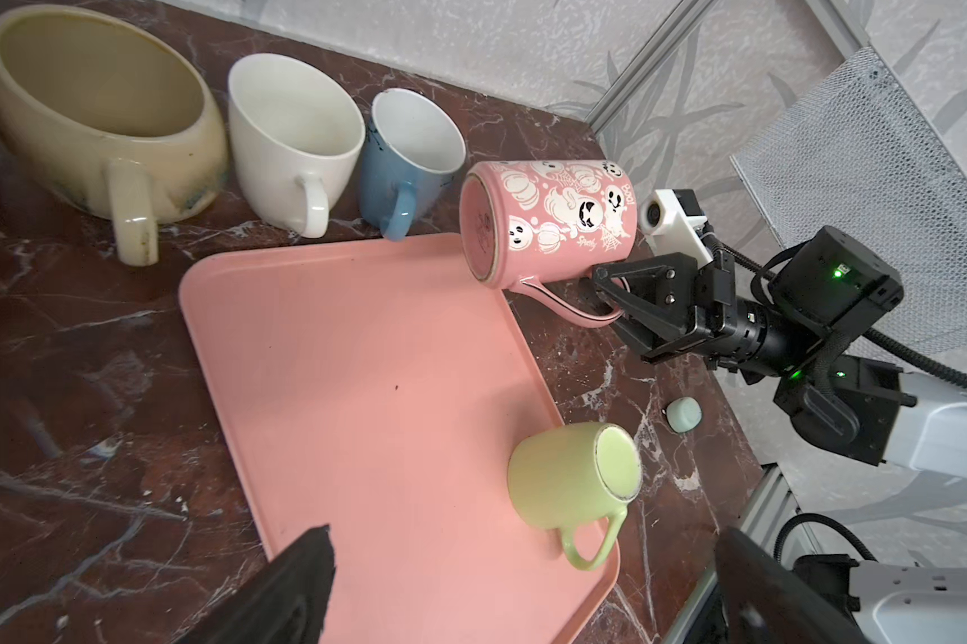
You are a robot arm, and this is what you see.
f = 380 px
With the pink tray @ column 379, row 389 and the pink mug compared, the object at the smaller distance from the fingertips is the pink mug.
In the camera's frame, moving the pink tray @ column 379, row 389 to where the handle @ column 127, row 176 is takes 9 cm left, 12 cm up and 11 cm back.
